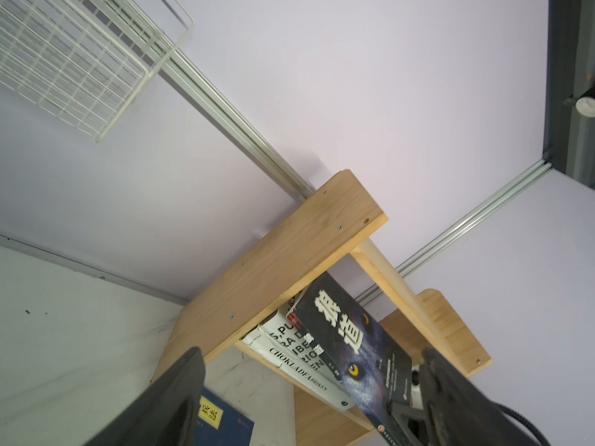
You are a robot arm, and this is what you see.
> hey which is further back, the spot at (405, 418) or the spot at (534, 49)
the spot at (534, 49)
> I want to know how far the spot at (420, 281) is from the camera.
roughly 0.784m
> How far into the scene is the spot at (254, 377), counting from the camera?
roughly 0.645m
